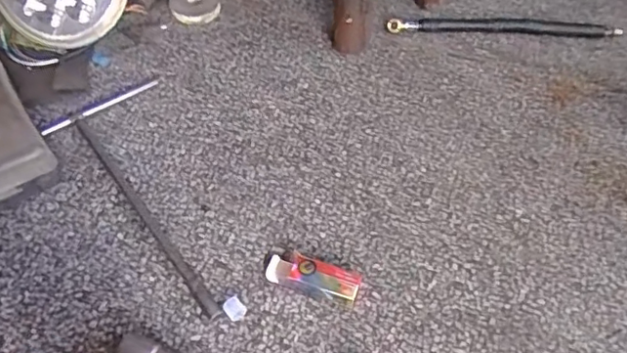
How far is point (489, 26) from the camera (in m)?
0.736
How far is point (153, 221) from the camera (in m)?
0.545
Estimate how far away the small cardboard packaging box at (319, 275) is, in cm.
51.4
